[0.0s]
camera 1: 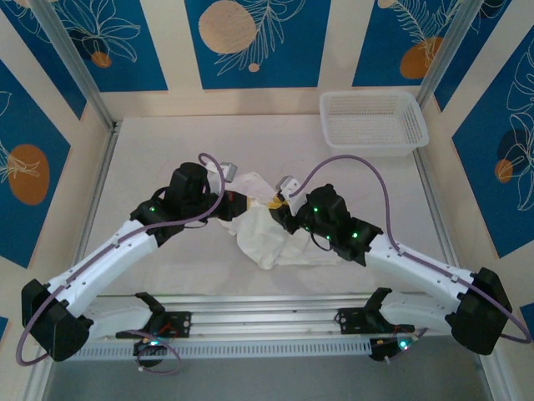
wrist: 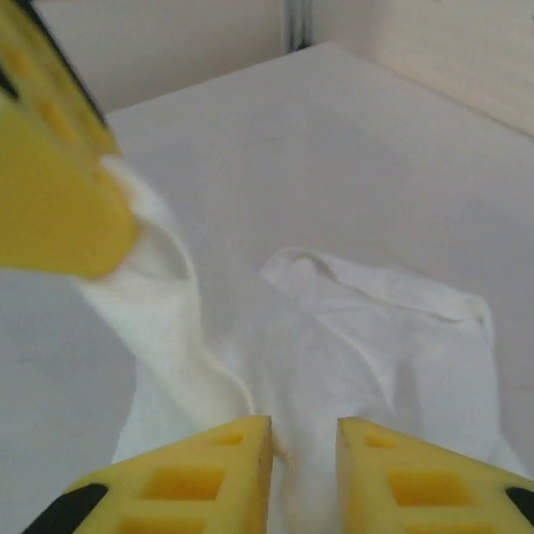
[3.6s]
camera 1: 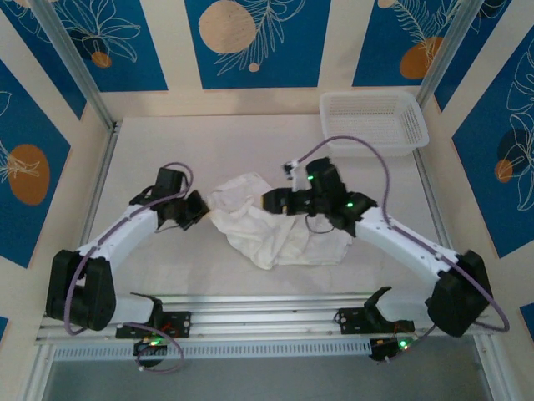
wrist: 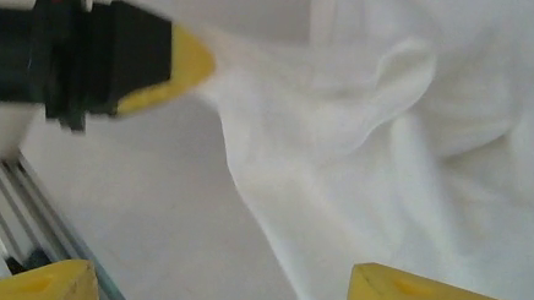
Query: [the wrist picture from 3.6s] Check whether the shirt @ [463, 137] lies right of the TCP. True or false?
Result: true
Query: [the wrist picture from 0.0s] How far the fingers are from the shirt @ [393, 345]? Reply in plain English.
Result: Looks like 27.5 cm.
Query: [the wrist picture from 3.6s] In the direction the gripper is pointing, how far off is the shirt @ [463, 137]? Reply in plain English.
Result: 16.6 cm more.
